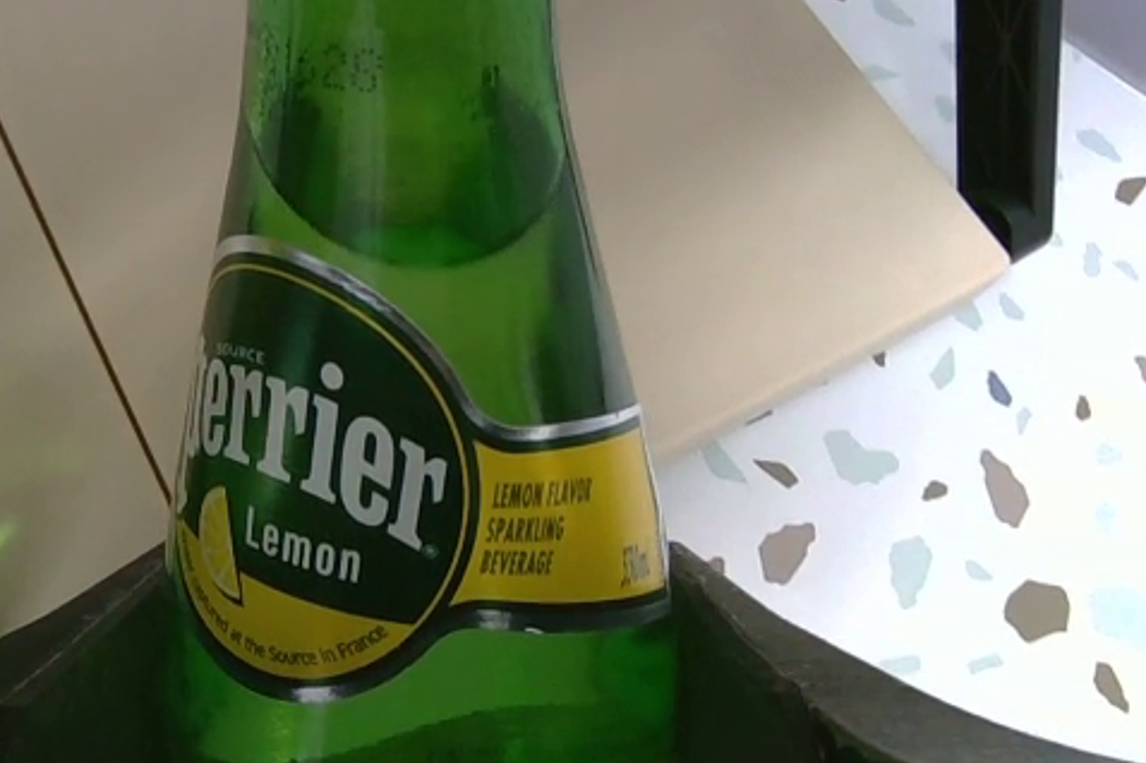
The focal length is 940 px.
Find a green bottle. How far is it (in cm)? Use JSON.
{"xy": [423, 656], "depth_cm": 8.7}
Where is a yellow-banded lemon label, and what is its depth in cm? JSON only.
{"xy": [358, 517], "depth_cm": 8.4}
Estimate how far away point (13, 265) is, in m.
0.214
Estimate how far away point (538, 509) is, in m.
0.088
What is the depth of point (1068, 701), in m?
0.245
